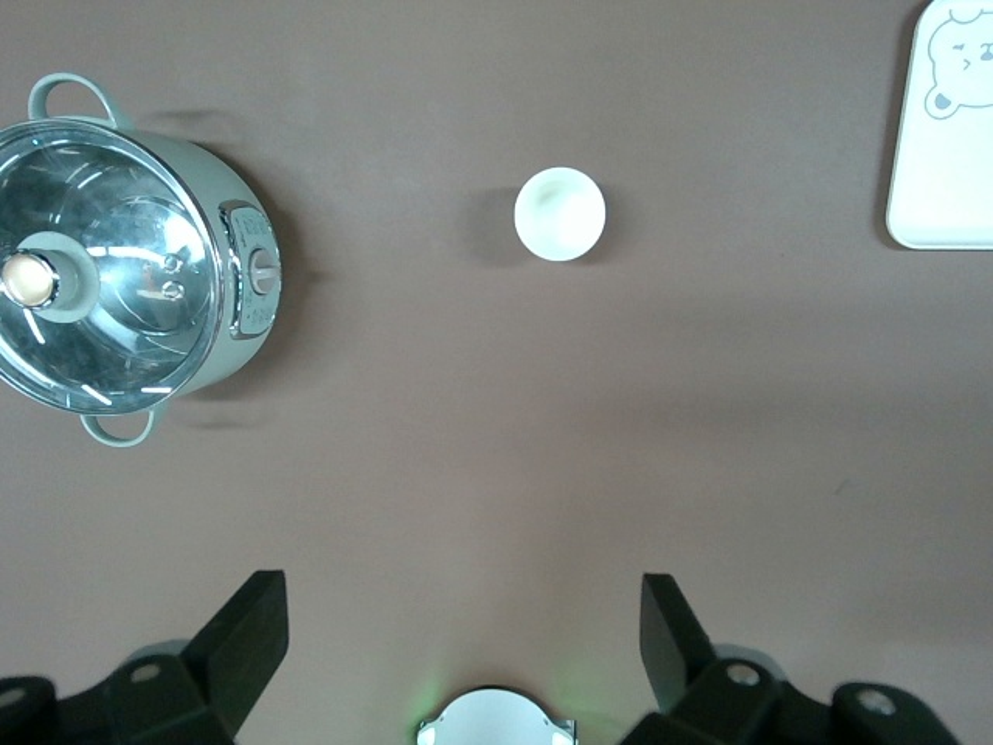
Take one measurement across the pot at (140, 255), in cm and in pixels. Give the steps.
Actual size ~ 26.3 cm
Opposite edges: (31, 396), (190, 144)
Apparent size = sqrt((190 - 31)**2 + (396 - 144)**2) = 298 px
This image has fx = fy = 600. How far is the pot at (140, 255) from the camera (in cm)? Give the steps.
Depth = focal length * actual size / apparent size = 600 * 26.3 / 298 = 53.0 cm
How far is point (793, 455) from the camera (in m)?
0.631
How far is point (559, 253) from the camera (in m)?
0.518
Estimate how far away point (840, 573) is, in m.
0.658
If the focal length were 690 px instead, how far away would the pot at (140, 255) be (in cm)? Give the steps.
Depth = focal length * actual size / apparent size = 690 * 26.3 / 298 = 60.9 cm
